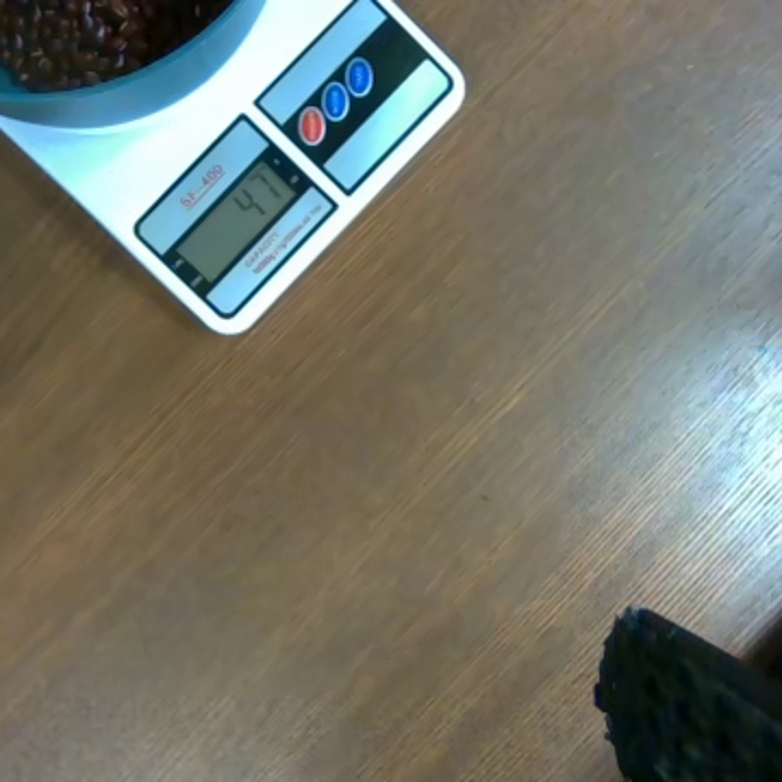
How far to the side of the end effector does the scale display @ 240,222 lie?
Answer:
20 mm left.
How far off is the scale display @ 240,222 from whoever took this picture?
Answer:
~295 mm.
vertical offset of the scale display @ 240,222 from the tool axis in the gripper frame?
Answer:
6 mm up.
